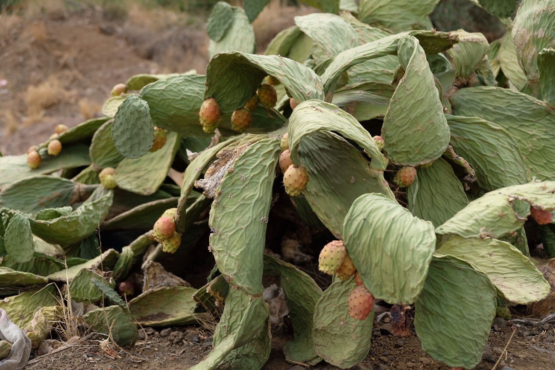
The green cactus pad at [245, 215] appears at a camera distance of 151.7 centimetres.
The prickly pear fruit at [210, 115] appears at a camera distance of 176.1 centimetres.
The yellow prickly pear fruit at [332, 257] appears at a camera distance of 137.5 centimetres.
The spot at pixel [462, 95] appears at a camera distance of 194.1 centimetres.
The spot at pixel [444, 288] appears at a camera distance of 145.6 centimetres.
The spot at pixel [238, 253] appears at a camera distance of 147.7 centimetres.
